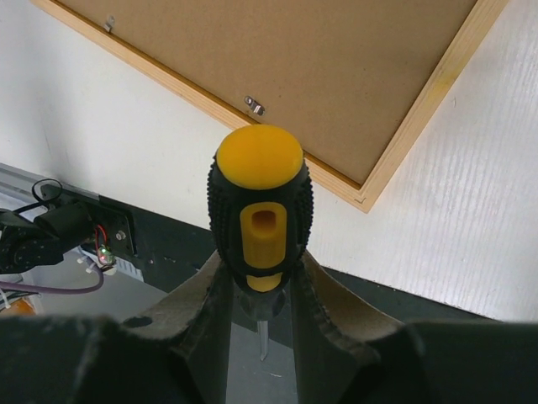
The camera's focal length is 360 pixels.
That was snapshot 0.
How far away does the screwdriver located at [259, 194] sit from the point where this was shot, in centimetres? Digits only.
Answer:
9.2
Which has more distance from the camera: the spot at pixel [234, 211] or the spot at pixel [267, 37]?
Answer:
spot at pixel [267, 37]
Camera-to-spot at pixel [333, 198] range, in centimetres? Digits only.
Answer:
32.9
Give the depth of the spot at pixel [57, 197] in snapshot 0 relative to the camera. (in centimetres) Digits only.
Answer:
55.4
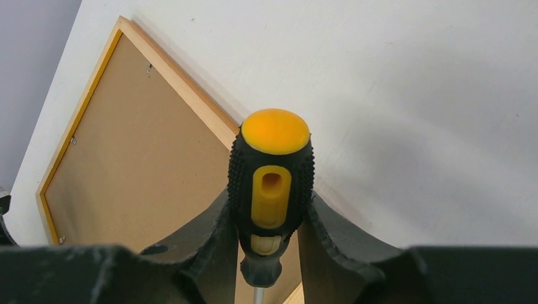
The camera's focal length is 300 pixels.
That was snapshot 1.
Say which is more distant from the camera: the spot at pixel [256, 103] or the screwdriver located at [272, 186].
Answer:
spot at pixel [256, 103]
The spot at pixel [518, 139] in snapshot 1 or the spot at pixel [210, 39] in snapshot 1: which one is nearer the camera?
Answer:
spot at pixel [518, 139] in snapshot 1
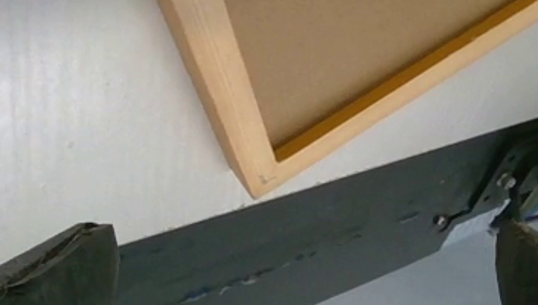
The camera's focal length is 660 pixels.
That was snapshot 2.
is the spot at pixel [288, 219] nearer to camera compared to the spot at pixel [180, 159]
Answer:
no
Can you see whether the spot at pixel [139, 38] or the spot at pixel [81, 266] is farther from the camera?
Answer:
spot at pixel [139, 38]
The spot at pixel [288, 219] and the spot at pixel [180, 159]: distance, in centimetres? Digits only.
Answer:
9.8
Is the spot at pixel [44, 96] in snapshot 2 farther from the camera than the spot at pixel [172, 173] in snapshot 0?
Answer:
no
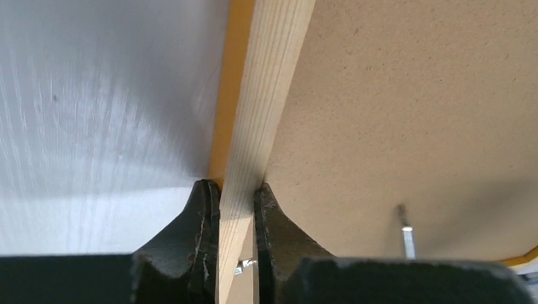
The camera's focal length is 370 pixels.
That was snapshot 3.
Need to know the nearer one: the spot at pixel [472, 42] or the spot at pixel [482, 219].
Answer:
spot at pixel [472, 42]
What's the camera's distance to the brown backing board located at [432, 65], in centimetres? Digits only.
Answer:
12.5
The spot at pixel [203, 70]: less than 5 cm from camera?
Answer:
no
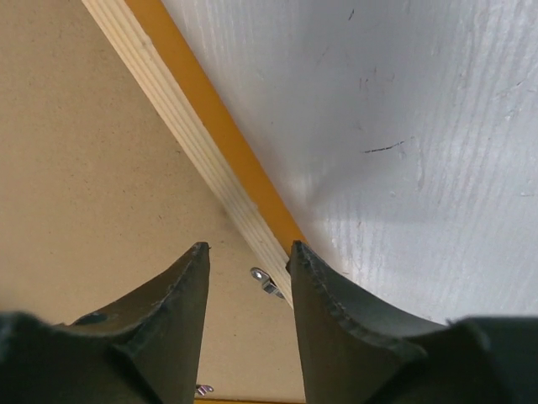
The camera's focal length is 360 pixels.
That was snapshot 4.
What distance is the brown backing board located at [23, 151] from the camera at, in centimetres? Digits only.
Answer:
18.5
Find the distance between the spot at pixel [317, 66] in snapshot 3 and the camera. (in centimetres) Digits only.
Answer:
11.1
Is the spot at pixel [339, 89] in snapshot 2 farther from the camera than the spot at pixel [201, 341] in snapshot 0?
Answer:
yes
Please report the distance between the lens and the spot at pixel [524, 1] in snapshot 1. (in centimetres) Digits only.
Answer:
16.7
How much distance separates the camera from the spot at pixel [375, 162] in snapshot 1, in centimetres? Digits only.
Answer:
20.2
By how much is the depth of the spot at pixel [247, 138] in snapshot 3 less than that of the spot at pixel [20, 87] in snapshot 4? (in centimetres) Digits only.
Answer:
4.6
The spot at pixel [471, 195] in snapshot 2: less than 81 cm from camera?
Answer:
yes
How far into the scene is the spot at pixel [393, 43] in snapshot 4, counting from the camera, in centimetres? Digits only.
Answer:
11.1
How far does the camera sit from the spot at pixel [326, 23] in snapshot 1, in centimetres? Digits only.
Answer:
24.1
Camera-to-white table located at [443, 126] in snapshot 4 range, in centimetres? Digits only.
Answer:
12.1
